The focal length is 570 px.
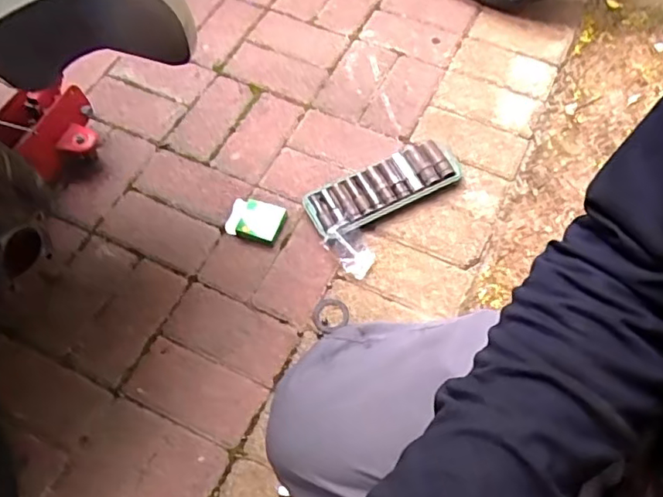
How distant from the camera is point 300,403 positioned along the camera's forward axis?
542 mm

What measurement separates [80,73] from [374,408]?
95.3cm

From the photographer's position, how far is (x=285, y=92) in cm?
110.1

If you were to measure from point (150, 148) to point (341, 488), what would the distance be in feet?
2.41

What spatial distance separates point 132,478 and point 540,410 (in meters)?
0.66

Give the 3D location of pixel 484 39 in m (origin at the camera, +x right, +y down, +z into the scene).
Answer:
(0.315, -0.429, 1.168)

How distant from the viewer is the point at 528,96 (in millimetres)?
1095

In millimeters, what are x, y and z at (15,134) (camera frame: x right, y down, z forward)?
(-487, -177, 901)

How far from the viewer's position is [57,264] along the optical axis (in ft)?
3.06

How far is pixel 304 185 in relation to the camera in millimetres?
998

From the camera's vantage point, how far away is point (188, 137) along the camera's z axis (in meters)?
1.04

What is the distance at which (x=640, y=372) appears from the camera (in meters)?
0.31

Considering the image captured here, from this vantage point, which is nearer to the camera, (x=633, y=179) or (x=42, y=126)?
(x=633, y=179)

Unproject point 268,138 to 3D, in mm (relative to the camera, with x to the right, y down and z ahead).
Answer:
(-113, -200, 1045)

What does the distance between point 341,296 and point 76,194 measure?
48.0 centimetres

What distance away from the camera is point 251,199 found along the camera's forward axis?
3.189ft

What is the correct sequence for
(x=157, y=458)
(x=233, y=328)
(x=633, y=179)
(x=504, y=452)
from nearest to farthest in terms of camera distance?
(x=504, y=452)
(x=633, y=179)
(x=157, y=458)
(x=233, y=328)

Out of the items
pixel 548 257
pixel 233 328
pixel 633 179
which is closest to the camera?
pixel 633 179

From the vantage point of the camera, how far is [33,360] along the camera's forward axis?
85.3cm

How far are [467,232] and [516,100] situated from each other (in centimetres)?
32.5

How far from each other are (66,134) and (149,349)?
389 mm

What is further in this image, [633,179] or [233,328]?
[233,328]

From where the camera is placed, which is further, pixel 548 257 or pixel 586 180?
pixel 586 180
